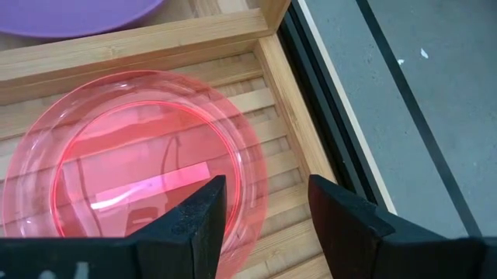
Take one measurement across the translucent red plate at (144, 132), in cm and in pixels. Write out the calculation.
True span ~ 16.8 cm
Edges: (21, 141), (267, 189)
Span in pixels = sqrt((267 - 21)**2 + (189 - 141)**2) = 251 px
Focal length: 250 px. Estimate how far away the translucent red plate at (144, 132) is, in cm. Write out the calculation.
Distance from the camera = focal length * true span / span in pixels = 250 * 16.8 / 251 = 16.7 cm
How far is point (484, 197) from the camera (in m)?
1.242
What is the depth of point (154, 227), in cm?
6.2
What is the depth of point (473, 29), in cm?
148.4
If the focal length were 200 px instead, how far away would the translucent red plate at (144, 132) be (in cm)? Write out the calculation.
Distance from the camera = focal length * true span / span in pixels = 200 * 16.8 / 251 = 13.4 cm
